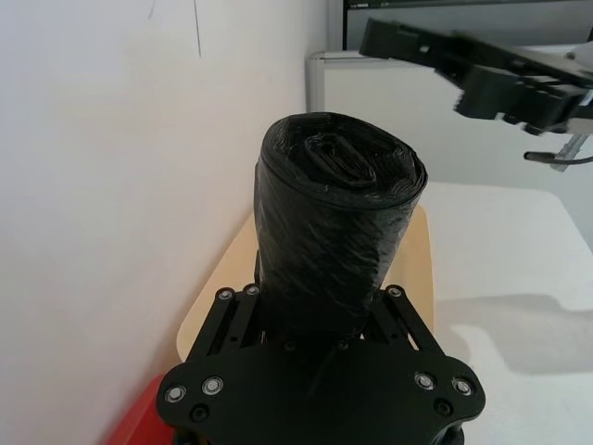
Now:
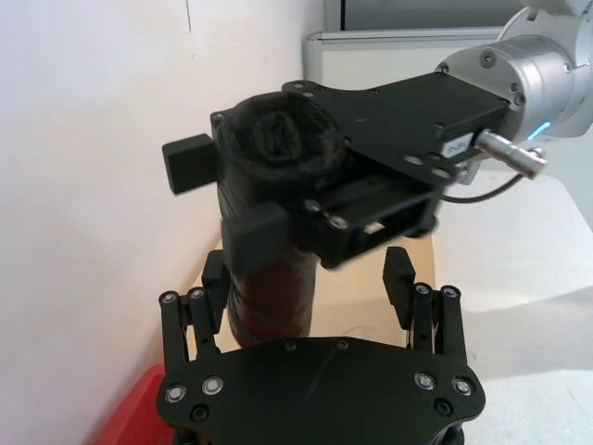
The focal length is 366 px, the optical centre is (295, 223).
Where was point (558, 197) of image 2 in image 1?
[554, 212]
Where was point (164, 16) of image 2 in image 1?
[178, 44]
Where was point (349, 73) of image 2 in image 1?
[351, 91]
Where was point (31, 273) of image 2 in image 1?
[54, 283]
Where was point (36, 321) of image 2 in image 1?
[57, 327]
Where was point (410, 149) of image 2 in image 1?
moved
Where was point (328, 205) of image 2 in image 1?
moved
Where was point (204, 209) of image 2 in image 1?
[211, 222]
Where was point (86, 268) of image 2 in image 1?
[103, 278]
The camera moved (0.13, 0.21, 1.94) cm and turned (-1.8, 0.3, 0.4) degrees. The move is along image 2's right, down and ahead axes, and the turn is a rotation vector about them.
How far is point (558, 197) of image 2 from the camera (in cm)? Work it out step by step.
In image 1: (554, 212)
Lens distortion: small
With the camera's turn undone = (554, 212) rotated by (1.8, -0.3, -0.4) degrees = (551, 199)
Shift in x = 551 - 558 = -7 px, too small to triangulate
Depth ≈ 67.4 cm
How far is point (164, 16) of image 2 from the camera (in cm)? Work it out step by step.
In image 1: (178, 44)
Lens distortion: small
With the camera's turn undone = (178, 44) rotated by (1.8, -0.3, -0.4) degrees = (173, 30)
Shift in y = 30 - 16 = 14 px
Pixels from centre = 30 - 223 = -193 px
Depth = (focal length * move down - pixels from centre * move ahead) / shift = (366 * 0.21 - (-193) * 1.94) / 14 = (76.86 - (-374.42)) / 14 = 451.28 / 14 = 32.2 cm
